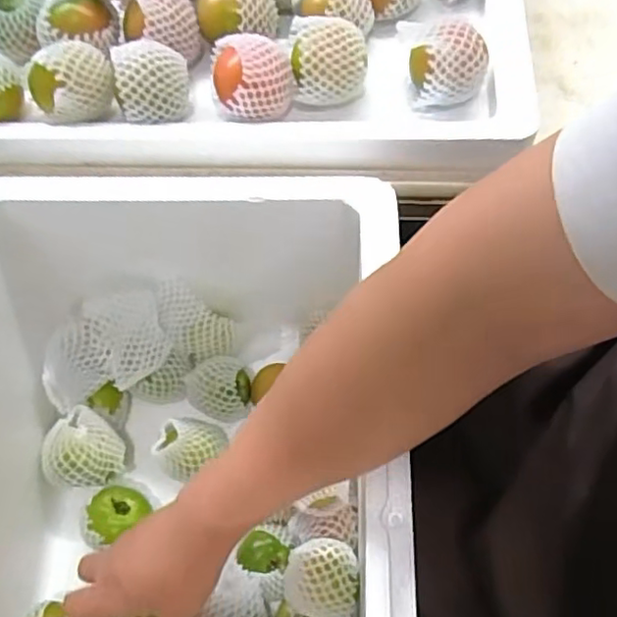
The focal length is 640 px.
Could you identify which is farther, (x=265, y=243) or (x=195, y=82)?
(x=195, y=82)

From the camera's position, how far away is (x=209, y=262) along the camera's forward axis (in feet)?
1.740

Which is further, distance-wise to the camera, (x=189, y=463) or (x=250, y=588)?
(x=189, y=463)

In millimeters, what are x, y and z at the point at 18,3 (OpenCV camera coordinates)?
(-234, -247, 555)

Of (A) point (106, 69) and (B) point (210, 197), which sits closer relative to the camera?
(B) point (210, 197)

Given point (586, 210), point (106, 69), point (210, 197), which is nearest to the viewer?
point (586, 210)

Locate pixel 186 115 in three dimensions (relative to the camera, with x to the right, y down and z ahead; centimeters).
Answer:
(-9.5, -15.2, 52.4)

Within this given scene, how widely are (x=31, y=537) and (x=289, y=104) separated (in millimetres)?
406

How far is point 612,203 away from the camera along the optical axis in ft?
0.726

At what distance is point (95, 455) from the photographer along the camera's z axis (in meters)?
0.519

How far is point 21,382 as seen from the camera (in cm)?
53.3

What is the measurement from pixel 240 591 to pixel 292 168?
12.82 inches

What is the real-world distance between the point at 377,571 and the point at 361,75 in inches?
14.05

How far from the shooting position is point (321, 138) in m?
0.484

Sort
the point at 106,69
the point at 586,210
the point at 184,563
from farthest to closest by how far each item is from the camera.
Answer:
the point at 106,69
the point at 184,563
the point at 586,210

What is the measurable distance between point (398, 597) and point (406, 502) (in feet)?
0.175

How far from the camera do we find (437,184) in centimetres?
47.8

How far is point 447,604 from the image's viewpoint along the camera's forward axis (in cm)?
50.6

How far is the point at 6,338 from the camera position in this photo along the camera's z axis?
0.520 meters

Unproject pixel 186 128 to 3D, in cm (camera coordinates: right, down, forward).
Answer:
(-9.1, -13.6, 50.3)

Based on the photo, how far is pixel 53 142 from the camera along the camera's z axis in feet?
1.653

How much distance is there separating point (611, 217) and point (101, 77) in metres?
0.413

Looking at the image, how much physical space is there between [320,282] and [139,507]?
0.782 ft
